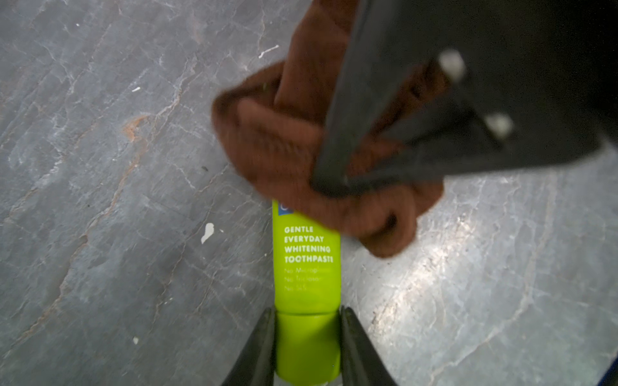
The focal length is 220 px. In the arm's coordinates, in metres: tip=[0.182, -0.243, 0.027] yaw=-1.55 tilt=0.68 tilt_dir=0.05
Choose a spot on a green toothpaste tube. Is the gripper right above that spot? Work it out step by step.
Green toothpaste tube: pixel (306, 264)
Where the gripper would land: (307, 317)
Error right in the image: about 0.000 m
Error up in the image: about 0.022 m
Image right, in the arm's axes = (cos(yaw), sin(yaw)) = (cos(-1.55), sin(-1.55)) = (0.021, -1.000)
Image up, in the arm's axes = (-sin(yaw), cos(yaw)) = (1.000, 0.021)
Move = error right * image right + error up * image up = 0.000 * (0.021, -1.000) + 0.022 * (1.000, 0.021) = (0.022, 0.000) m
Target = tip + move = (0.182, -0.243) + (0.022, 0.000) = (0.204, -0.243) m
Length of the move = sqrt(0.022^2 + 0.000^2) = 0.022 m
Lined up (within 0.02 m)? 0.022 >= 0.02, so no
